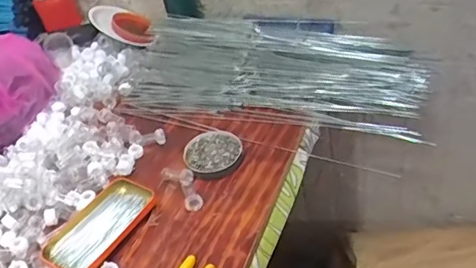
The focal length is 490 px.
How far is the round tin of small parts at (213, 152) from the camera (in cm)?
69.0
